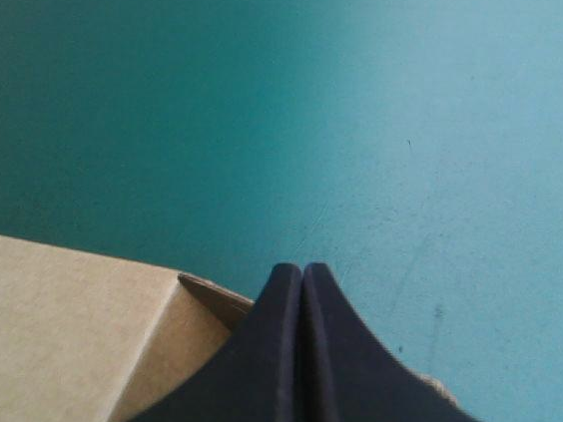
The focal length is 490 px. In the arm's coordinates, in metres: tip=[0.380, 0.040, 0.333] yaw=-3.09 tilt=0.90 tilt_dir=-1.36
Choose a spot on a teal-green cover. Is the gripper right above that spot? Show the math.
Teal-green cover: at (403, 130)
Spot straight below the gripper: (363, 400)
Offset right in the picture: about 0.048 m
Offset up in the picture: about 0.223 m
Picture right, in the arm's axes = (cos(yaw), sin(yaw)) = (cos(-3.09), sin(-3.09)) = (-0.999, -0.052)
Picture up, in the arm's axes = (-sin(yaw), cos(yaw)) = (0.052, -0.999)
Move = offset right * picture right + offset up * picture up = 0.048 * (-0.999, -0.052) + 0.223 * (0.052, -0.999) = (-0.036, -0.225) m
Target = tip + move = (0.380, 0.040) + (-0.036, -0.225) = (0.344, -0.185) m
Length of the move = sqrt((-0.036)^2 + (-0.225)^2) = 0.228 m
Lined up (within 0.02 m)? 0.228 >= 0.02, so no
